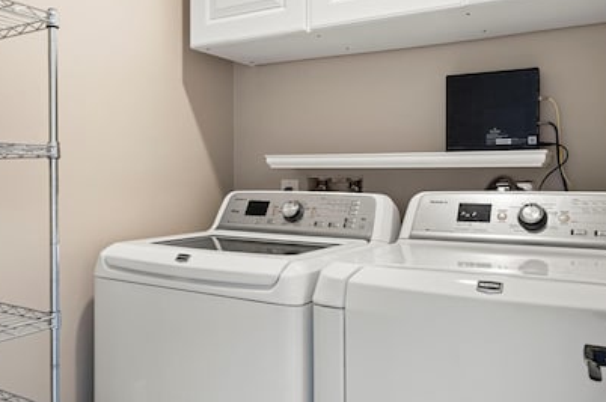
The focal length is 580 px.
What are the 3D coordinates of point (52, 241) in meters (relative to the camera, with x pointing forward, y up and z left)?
(1.40, -0.10, 0.63)

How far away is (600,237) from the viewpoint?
1599 mm

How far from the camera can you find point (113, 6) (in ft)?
6.23

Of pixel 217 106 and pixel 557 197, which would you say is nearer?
pixel 557 197

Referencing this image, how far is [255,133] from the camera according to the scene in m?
2.53

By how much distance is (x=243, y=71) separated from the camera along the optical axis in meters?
2.54

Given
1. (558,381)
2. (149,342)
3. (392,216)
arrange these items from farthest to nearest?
(392,216), (149,342), (558,381)

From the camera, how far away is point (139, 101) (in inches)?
79.7

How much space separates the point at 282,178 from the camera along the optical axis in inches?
96.7

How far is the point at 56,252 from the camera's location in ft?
4.64

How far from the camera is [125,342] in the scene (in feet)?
5.28

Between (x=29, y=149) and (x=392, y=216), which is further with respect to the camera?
(x=392, y=216)

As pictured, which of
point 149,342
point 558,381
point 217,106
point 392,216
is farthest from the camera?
point 217,106

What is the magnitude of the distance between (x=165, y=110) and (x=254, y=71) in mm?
531

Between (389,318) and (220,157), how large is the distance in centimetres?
140

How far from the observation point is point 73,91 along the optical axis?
176 centimetres

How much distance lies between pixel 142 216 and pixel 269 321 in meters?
0.88

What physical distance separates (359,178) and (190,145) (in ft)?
2.25

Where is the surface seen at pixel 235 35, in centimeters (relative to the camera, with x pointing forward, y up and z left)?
(202, 59, 24)

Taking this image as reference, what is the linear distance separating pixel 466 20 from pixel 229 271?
110 centimetres

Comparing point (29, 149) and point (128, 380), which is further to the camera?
point (128, 380)

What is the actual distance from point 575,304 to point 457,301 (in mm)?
206

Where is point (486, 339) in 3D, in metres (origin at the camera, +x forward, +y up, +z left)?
(1.18, -0.27, -0.35)
